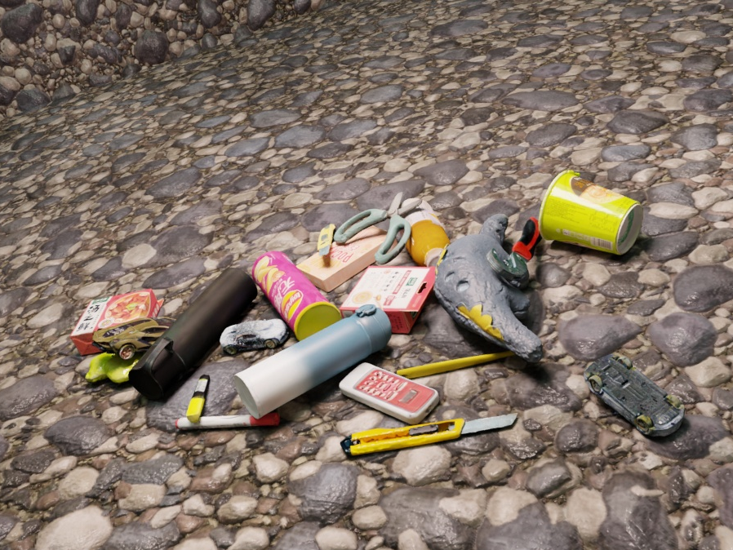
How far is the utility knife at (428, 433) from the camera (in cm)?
88.3
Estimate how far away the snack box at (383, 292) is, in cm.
110.0
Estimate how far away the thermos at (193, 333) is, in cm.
112.2
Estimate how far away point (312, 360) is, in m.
0.96
